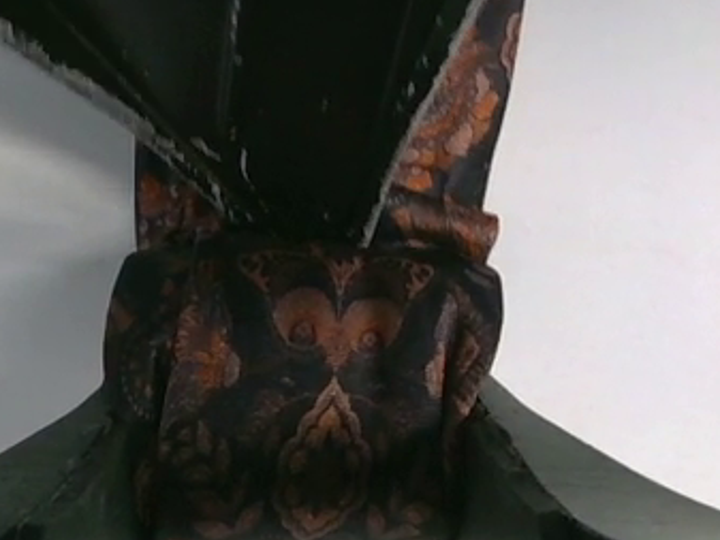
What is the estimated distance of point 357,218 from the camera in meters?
0.117

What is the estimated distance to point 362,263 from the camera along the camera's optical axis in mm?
115

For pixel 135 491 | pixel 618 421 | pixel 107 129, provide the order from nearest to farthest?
pixel 135 491 < pixel 107 129 < pixel 618 421

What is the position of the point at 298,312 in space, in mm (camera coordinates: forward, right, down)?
(112, -8, 6)

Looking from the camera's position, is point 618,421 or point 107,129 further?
point 618,421

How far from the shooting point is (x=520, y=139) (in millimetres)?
162

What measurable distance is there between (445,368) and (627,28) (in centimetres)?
8.5

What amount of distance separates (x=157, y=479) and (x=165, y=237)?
0.130ft

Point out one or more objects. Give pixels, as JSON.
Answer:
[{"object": "tie", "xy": [302, 395]}]

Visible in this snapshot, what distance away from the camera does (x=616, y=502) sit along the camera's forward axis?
80 millimetres

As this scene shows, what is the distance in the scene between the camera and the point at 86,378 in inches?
6.07

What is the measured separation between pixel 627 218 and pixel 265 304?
0.293 ft

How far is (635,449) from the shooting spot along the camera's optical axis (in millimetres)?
183

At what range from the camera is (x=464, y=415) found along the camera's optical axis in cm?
11.0

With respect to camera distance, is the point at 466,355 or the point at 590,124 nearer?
the point at 466,355

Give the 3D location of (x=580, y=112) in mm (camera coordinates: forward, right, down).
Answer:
(163, 42, -31)

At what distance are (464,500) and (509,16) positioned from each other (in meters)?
0.067

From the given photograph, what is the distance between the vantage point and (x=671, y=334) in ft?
0.585
